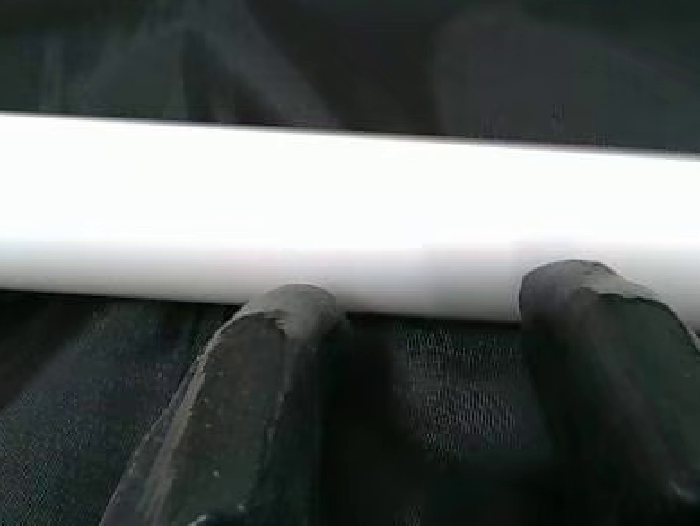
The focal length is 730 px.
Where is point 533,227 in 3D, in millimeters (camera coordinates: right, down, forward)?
(27, -5, 105)

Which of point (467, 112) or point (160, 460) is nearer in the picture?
point (160, 460)

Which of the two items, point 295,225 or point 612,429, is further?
point 295,225

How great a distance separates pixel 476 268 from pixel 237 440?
2.11 inches

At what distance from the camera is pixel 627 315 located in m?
0.07

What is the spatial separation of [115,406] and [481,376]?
5.6 cm

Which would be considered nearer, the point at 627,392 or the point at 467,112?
the point at 627,392

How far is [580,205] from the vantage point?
105 mm

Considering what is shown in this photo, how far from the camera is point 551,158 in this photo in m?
0.11

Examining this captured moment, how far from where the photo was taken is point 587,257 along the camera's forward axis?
0.10 meters

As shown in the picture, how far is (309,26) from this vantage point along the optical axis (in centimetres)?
16.4

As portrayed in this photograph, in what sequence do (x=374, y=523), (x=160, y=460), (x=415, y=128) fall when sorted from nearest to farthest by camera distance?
(x=160, y=460) < (x=374, y=523) < (x=415, y=128)

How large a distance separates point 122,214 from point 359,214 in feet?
0.12

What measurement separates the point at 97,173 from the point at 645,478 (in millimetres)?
87

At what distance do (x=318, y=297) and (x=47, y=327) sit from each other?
0.169 feet

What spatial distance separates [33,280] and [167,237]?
27 mm

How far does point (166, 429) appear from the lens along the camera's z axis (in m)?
0.07

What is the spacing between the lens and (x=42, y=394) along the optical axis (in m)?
0.12

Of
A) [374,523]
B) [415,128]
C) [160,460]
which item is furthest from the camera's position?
[415,128]

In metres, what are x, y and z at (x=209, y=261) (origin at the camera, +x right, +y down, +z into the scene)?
(-0.022, 0.000, 0.112)

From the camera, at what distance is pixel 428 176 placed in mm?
109

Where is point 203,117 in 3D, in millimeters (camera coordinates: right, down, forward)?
(-30, -30, 148)

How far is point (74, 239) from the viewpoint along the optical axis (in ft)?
0.37
